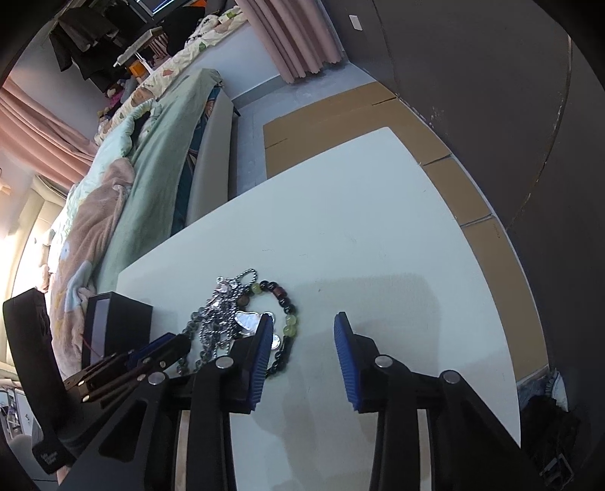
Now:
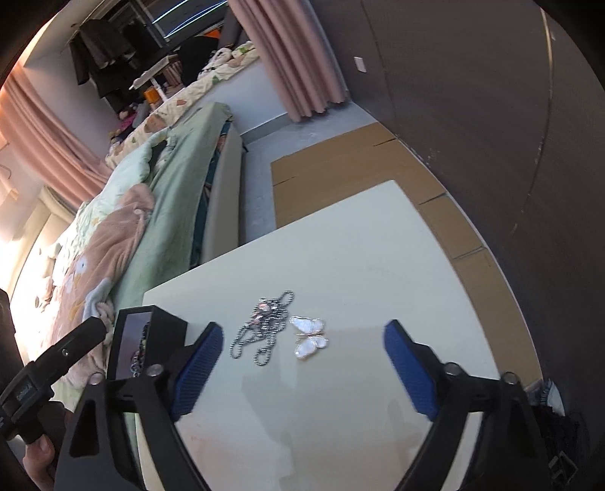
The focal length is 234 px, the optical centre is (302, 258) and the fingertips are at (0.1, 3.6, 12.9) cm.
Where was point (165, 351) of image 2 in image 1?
[126, 342]
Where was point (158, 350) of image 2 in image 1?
[118, 341]
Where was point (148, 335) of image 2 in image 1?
[107, 326]
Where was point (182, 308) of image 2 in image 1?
[150, 289]
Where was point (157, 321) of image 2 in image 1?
[116, 309]
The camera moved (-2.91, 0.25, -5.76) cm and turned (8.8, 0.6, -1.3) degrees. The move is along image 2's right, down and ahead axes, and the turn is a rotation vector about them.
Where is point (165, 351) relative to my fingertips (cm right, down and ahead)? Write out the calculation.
Match in image 1: (126, 342)
Lens distortion: too large to triangulate
Estimated depth ≈ 22.6 cm
Right of the camera ≈ -16.2 cm
Down from the camera ≈ 11.0 cm
From the fingertips = (right, down, depth) − fingertips = (-16.2, 11.0, 22.6) − (0.1, 3.6, 12.9) = (-16.3, 7.4, 9.7) cm
Between the fingers? no
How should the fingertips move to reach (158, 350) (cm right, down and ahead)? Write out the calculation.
Match in image 1: (118, 341)
Lens distortion: too large to triangulate
Estimated depth ≈ 21.7 cm
Right of the camera ≈ -16.6 cm
Down from the camera ≈ 10.6 cm
From the fingertips = (right, down, depth) − fingertips = (-16.6, 10.6, 21.7) − (0.1, 3.6, 12.9) = (-16.7, 7.0, 8.8) cm
Between the fingers? no
